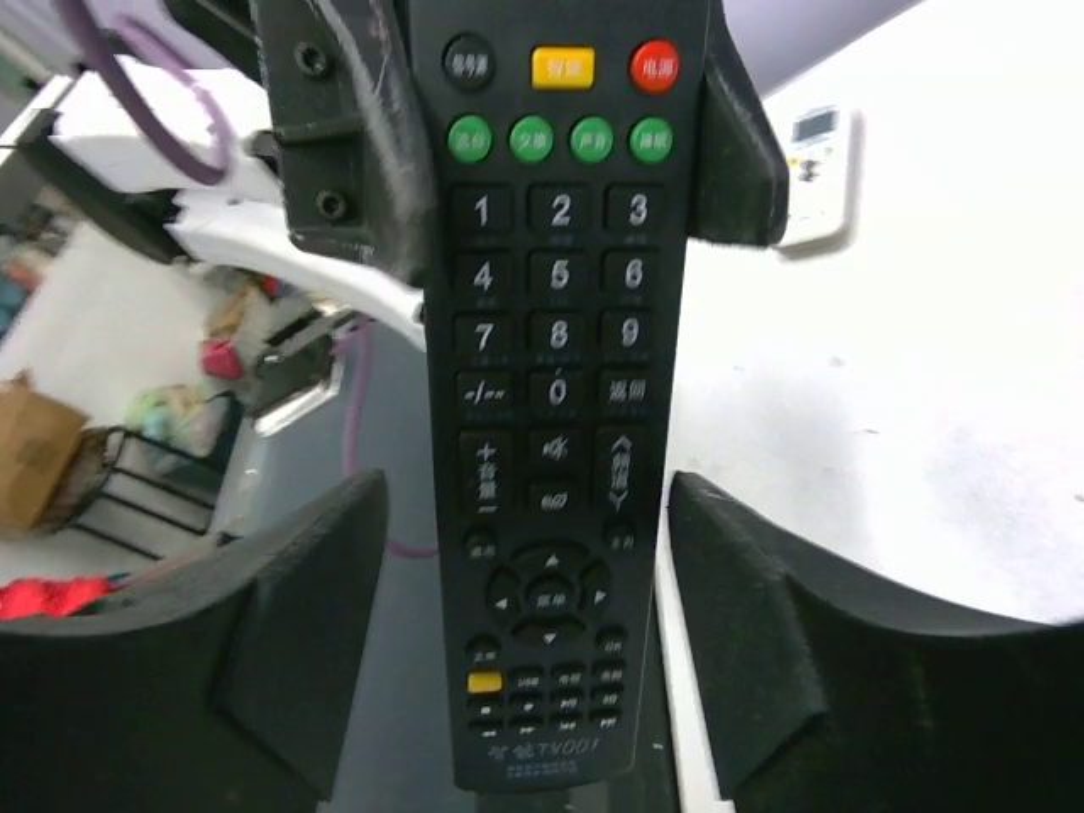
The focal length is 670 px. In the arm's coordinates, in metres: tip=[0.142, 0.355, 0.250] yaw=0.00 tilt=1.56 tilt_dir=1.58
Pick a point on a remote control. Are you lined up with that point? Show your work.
Remote control: pixel (551, 390)
Spot straight below the gripper: (525, 488)
Error right in the image ≈ 0.023 m
Error up in the image ≈ 0.003 m
Image right, in the arm's axes = (cos(yaw), sin(yaw)) = (cos(0.00), sin(0.00)) = (1.000, 0.000)
Image up, in the arm's axes = (-sin(yaw), cos(yaw)) = (0.000, 1.000)
Move = error right × image right + error up × image up = 0.023 × (1.000, 0.000) + 0.003 × (0.000, 1.000) = (0.023, 0.003) m
Goal = tip + move = (0.142, 0.355) + (0.023, 0.003) = (0.165, 0.358) m
Length of the move = √(0.023² + 0.003²) = 0.023 m
Lined up (within 0.02 m)? 0.023 ≥ 0.02, so no
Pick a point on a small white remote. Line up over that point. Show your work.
Small white remote: pixel (822, 170)
Spot straight below the gripper: (525, 488)
Error right in the image ≈ 0.087 m
Error up in the image ≈ 0.330 m
Image right, in the arm's axes = (cos(yaw), sin(yaw)) = (cos(0.00), sin(0.00)) = (1.000, 0.000)
Image up, in the arm's axes = (-sin(yaw), cos(yaw)) = (0.000, 1.000)
Move = error right × image right + error up × image up = 0.087 × (1.000, 0.000) + 0.330 × (0.000, 1.000) = (0.087, 0.330) m
Goal = tip + move = (0.142, 0.355) + (0.087, 0.330) = (0.229, 0.685) m
Length of the move = √(0.087² + 0.330²) = 0.341 m
Lined up before the move (within 0.02 m)? 0.341 ≥ 0.02, so no
